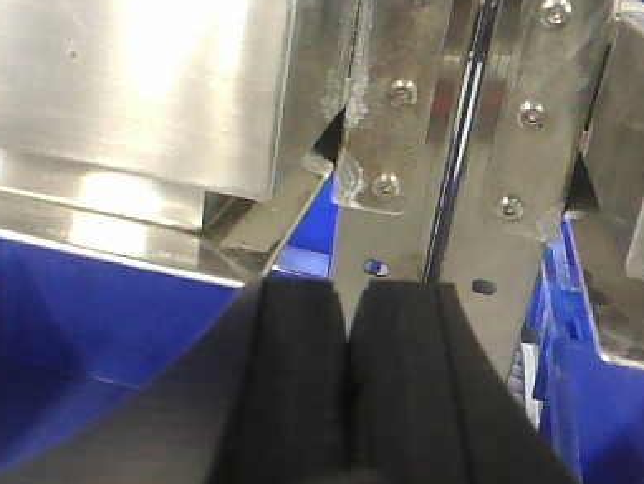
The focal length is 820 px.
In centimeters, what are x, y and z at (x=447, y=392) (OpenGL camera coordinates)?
(1.4, -1.6, -9.0)

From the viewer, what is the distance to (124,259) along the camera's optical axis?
275 millimetres

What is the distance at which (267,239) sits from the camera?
1.152ft

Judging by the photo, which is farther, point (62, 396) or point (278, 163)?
point (62, 396)

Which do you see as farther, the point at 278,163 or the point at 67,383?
the point at 67,383

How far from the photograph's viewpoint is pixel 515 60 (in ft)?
1.15

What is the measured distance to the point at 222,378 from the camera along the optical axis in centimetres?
8.8

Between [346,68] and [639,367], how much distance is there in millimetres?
182

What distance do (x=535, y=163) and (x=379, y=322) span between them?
11.54 inches

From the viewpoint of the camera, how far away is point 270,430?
0.09m

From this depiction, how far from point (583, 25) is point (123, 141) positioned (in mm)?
191

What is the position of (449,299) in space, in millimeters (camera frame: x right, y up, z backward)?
(17, -8, -110)

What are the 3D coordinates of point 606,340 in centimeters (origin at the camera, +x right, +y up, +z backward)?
(10.6, -3.6, -30.9)

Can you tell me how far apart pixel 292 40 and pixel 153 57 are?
0.139 feet

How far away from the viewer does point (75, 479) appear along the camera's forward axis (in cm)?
6.6

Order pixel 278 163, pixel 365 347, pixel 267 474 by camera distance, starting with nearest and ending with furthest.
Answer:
pixel 267 474
pixel 365 347
pixel 278 163

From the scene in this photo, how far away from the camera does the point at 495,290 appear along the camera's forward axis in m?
0.44

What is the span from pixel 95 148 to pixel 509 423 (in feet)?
0.61

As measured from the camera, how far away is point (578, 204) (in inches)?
16.18

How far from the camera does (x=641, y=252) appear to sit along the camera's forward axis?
252 millimetres

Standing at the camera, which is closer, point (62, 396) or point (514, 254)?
point (514, 254)

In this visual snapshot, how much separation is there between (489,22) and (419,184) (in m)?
0.09

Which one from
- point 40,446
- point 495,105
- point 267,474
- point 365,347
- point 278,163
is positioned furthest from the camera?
point 40,446
